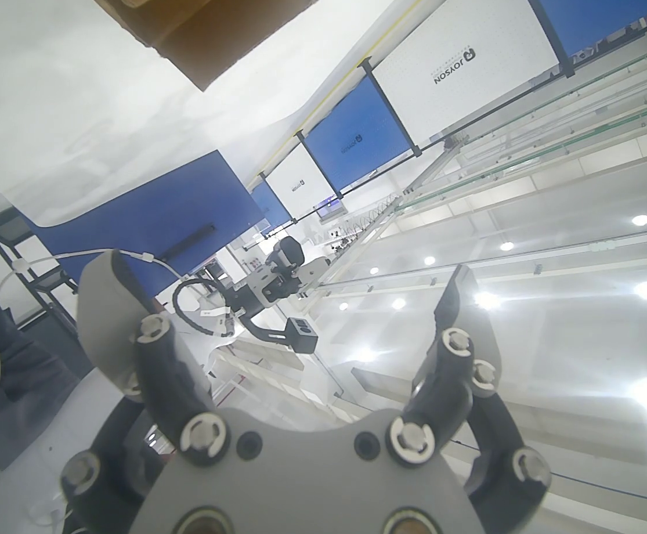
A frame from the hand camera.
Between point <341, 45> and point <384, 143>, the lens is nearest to point <341, 45>.
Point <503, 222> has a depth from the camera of 5.40 m.
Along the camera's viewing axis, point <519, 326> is 4.50 m out.
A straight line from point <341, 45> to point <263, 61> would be 0.20 m long.
